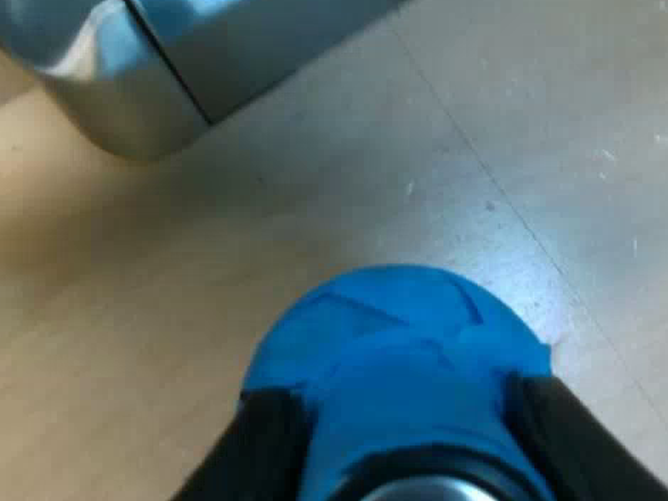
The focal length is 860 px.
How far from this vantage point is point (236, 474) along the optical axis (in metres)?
0.092

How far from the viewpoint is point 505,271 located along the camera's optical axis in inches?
8.18

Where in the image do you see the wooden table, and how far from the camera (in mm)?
(648, 113), 212 mm

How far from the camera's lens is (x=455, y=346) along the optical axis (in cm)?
12.1

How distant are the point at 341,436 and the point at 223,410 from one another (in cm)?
11.8

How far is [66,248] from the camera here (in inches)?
7.99

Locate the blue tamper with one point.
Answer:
(378, 312)

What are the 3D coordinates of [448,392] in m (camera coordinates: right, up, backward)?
(0.013, -0.016, -0.098)

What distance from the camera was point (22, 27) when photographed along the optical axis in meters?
0.152

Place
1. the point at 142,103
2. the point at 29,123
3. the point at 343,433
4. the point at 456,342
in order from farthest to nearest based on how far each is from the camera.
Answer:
the point at 29,123
the point at 142,103
the point at 456,342
the point at 343,433

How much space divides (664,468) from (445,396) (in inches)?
5.34

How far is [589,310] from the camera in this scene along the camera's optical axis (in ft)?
0.684

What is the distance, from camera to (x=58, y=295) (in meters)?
0.202

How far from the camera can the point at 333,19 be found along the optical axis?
0.587ft

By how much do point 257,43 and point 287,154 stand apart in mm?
41

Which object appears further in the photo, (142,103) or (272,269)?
(272,269)

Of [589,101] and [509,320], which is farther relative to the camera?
[589,101]

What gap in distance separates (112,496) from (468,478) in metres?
0.141

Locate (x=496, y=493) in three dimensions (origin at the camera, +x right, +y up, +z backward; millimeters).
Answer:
(15, -22, -79)
